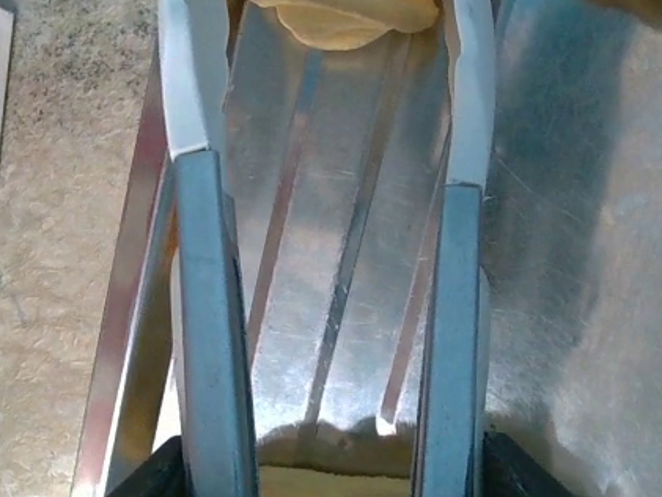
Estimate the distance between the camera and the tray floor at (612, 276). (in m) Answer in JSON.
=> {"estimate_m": 0.166}
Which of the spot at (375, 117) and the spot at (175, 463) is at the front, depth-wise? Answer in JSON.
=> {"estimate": "spot at (175, 463)"}
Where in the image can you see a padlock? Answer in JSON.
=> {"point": null}
